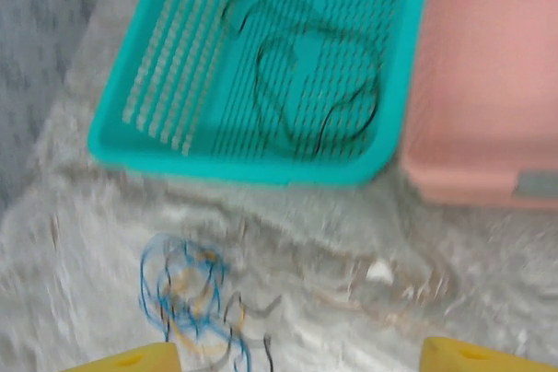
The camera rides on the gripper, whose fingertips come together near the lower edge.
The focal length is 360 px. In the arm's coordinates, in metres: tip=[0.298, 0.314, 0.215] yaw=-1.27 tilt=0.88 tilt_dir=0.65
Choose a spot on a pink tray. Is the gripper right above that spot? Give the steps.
Pink tray: at (498, 108)
Spot straight below the gripper: (403, 355)
Gap right in the image ≈ 0.099 m
Gap up in the image ≈ 0.185 m
Image right, in the arm's axes = (cos(yaw), sin(yaw)) = (cos(-1.27), sin(-1.27)) = (0.296, -0.955)
Image up, in the arm's axes = (-sin(yaw), cos(yaw)) = (0.955, 0.296)
Move = gap right * image right + gap up * image up = 0.099 * (0.296, -0.955) + 0.185 * (0.955, 0.296) = (0.206, -0.040) m
Target = tip + move = (0.298, 0.314) + (0.206, -0.040) = (0.504, 0.274) m
Distance to move = sqrt(0.206^2 + (-0.040)^2) = 0.210 m
Lined up (within 0.02 m)? 0.210 >= 0.02, so no
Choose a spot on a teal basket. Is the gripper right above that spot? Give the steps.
Teal basket: at (262, 91)
Spot straight below the gripper: (403, 355)
Gap right in the image ≈ -0.111 m
Gap up in the image ≈ 0.267 m
Image right, in the arm's axes = (cos(yaw), sin(yaw)) = (cos(-1.27), sin(-1.27)) = (0.296, -0.955)
Image up, in the arm's axes = (-sin(yaw), cos(yaw)) = (0.955, 0.296)
Move = gap right * image right + gap up * image up = -0.111 * (0.296, -0.955) + 0.267 * (0.955, 0.296) = (0.222, 0.185) m
Target = tip + move = (0.298, 0.314) + (0.222, 0.185) = (0.520, 0.499) m
Distance to move = sqrt(0.222^2 + 0.185^2) = 0.289 m
Lined up (within 0.02 m)? 0.289 >= 0.02, so no
